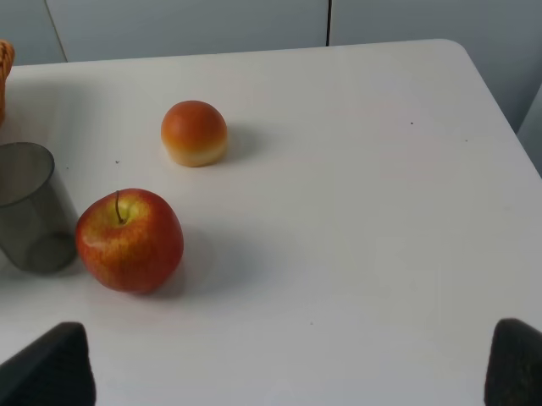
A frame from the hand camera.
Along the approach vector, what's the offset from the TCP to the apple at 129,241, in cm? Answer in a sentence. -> Moving straight along its axis, the tool tip reaches the level of the apple at 129,241 after 23.8 cm.
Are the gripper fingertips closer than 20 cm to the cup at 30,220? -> Nope
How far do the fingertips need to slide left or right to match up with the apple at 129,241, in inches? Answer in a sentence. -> Relative to the jaws, the side-to-side position of the apple at 129,241 is 4.2 in left.
